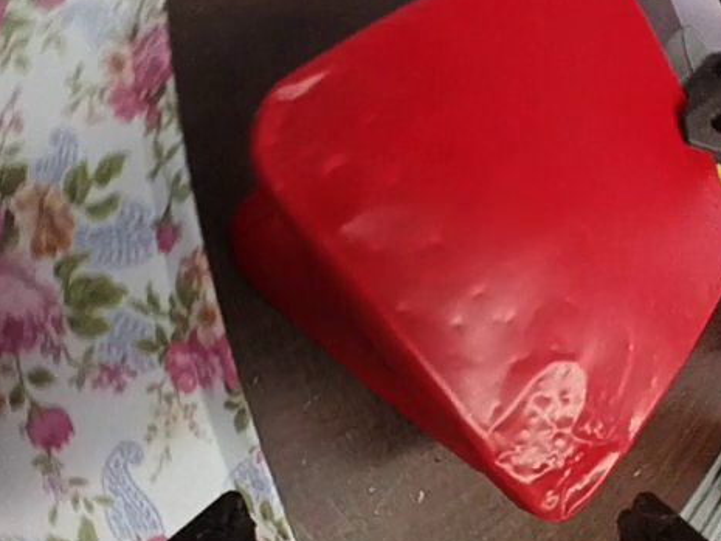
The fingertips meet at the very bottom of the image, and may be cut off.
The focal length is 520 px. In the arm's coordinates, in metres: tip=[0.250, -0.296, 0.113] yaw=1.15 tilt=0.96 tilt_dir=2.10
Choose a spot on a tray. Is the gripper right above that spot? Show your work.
Tray: at (101, 427)
Where the gripper would land: (268, 473)
Offset right in the image ≈ -0.055 m
Offset up in the image ≈ 0.010 m
Image right, in the arm's axes = (cos(yaw), sin(yaw)) = (cos(1.15), sin(1.15)) = (0.408, 0.913)
Image up, in the arm's axes = (-sin(yaw), cos(yaw)) = (-0.913, 0.408)
Move = offset right · image right + offset up · image up = -0.055 · (0.408, 0.913) + 0.010 · (-0.913, 0.408) = (-0.032, -0.046) m
New position = tip + move = (0.250, -0.296) + (-0.032, -0.046) = (0.218, -0.342) m
Distance to move = √((-0.032)² + (-0.046)²) = 0.056 m
Lined up (within 0.02 m)? 0.056 ≥ 0.02, so no
